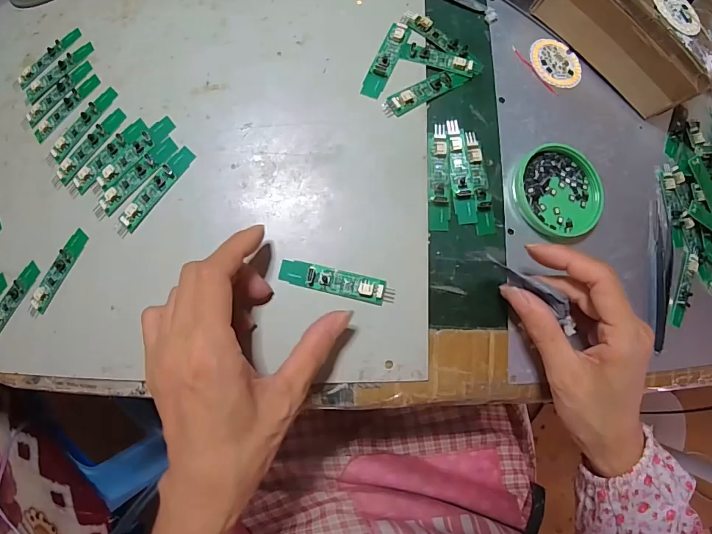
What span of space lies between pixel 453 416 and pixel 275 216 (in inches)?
11.83

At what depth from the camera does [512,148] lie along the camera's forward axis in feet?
0.97

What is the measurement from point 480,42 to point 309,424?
0.38 metres

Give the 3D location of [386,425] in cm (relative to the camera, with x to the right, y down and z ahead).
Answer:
(3.1, 16.9, 46.2)

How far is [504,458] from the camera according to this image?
0.43 meters

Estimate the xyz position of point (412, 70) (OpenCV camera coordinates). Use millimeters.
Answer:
(35, -135, 287)

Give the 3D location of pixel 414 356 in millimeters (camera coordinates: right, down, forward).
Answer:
(35, 54, 270)

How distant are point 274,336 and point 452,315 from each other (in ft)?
0.36

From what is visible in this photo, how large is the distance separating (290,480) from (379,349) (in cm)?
22.1

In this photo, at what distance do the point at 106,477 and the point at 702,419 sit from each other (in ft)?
5.97

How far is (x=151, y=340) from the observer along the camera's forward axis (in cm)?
22.8

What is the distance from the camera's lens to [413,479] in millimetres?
386

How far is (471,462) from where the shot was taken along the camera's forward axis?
16.81 inches

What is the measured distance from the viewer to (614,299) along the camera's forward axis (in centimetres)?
21.5

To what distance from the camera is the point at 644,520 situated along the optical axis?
22.1 centimetres

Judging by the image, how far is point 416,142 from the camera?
28.2cm

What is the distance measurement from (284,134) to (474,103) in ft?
0.43

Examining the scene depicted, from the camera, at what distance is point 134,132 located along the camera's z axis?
270 mm
